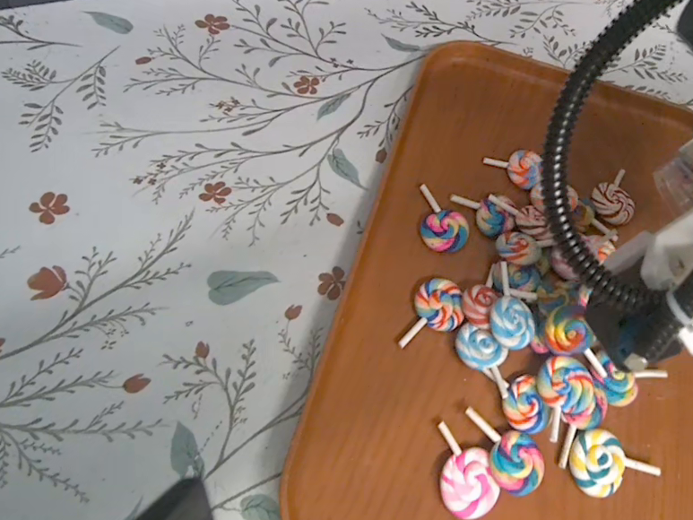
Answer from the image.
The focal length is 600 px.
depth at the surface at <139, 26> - 15.9 in.
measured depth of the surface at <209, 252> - 13.2 in.
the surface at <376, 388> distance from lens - 11.8 in.
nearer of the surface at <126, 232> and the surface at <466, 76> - The surface at <126, 232>.
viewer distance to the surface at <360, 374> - 11.9 in.
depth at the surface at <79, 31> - 15.7 in.
